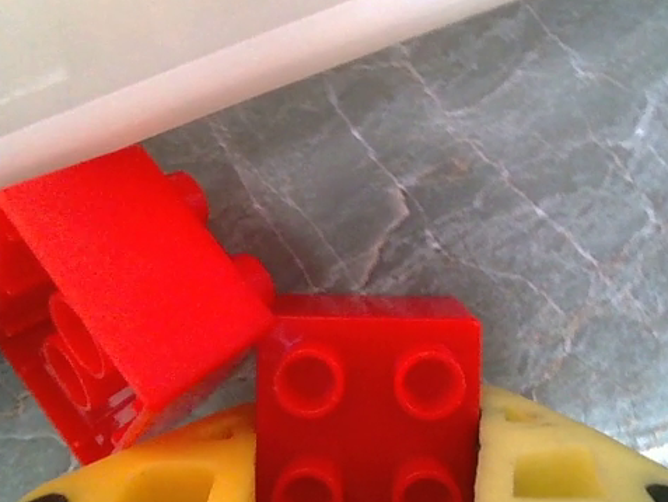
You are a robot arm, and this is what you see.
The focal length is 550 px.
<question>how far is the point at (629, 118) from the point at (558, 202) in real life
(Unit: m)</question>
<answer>I'd say 0.019 m.</answer>
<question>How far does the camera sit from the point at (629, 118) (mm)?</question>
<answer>Somewhere near 90 mm.</answer>
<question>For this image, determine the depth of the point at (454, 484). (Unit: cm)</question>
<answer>Looks like 7.1 cm.</answer>
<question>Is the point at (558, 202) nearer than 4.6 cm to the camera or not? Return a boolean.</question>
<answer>False</answer>
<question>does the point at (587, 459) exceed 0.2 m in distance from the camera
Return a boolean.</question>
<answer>False</answer>
